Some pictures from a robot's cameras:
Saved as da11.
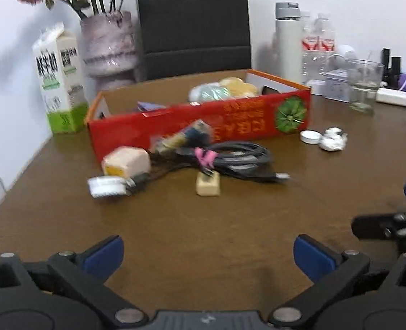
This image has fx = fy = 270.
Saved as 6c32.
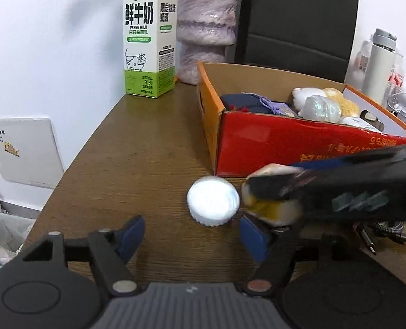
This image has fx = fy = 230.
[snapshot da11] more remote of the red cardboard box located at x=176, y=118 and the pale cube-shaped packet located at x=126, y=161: the red cardboard box
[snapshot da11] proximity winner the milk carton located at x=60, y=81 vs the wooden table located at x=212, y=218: the wooden table
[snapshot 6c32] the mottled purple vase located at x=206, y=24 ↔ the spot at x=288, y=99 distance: 9 inches
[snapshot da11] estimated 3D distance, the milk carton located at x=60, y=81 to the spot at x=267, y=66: 22 inches
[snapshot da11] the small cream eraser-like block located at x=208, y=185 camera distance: 11 inches
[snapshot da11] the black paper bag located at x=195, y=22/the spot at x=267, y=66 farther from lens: the spot at x=267, y=66
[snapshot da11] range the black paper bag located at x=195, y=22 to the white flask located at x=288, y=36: 9 inches
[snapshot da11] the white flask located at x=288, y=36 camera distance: 22 inches
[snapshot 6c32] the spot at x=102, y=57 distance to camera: 21 inches
